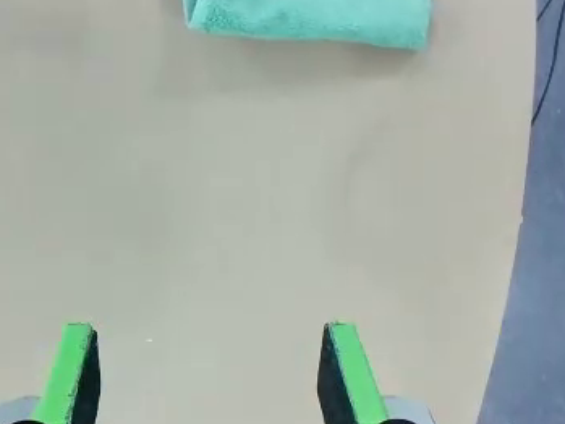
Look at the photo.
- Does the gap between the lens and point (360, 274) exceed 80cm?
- Nope.
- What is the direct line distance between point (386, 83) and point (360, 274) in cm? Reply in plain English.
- Just about 14.2cm.
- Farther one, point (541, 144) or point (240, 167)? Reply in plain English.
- Point (541, 144).
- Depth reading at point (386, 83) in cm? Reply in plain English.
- I'd say 42.1cm.
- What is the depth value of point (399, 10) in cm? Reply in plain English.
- 38.7cm from the camera.
